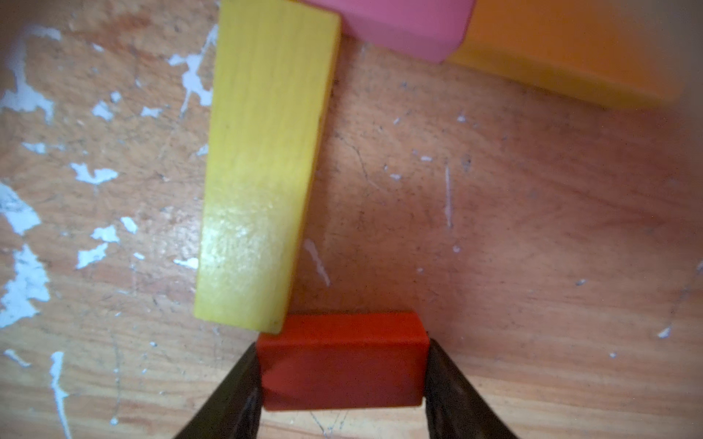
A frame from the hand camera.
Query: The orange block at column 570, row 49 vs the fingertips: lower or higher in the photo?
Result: higher
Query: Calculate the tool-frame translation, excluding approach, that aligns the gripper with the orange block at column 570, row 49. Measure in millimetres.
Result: right 59 millimetres, up 95 millimetres
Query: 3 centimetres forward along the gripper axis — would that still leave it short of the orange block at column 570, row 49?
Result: no
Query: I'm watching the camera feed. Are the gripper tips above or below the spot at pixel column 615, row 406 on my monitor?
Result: above
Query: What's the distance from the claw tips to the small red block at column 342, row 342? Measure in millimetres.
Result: 16 millimetres
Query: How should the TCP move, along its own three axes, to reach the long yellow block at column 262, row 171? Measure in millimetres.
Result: left 25 millimetres, up 66 millimetres, forward 7 millimetres
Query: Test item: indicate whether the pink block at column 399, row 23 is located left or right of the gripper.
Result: right
